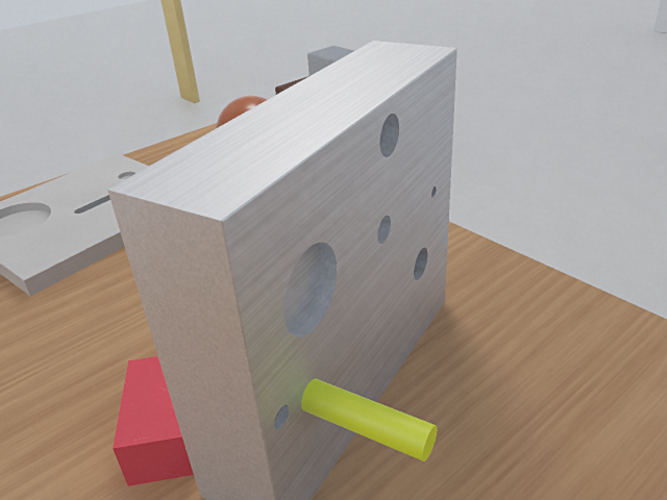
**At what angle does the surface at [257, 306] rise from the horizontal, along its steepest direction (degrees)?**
90

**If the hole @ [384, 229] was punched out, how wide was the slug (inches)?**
0.5

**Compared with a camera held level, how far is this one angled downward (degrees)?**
33

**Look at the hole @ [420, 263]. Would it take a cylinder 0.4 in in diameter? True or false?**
True

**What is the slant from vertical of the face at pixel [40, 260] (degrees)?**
90

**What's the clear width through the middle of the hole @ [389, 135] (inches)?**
0.7

